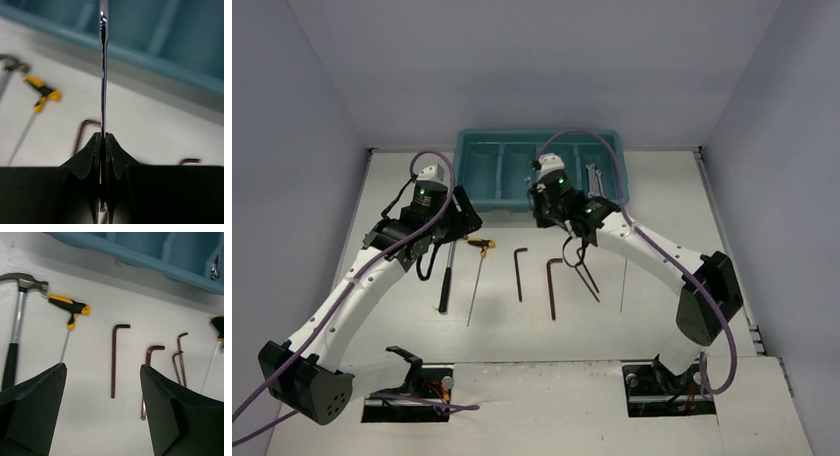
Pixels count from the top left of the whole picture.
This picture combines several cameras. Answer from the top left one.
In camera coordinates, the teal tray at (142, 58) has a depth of 23.3 cm.
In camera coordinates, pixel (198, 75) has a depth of 22.6 cm.
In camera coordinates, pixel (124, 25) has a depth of 31.6 cm.
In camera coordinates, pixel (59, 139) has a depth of 33.0 cm.
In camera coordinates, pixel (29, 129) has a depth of 33.8 cm.
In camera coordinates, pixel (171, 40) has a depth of 30.4 cm.
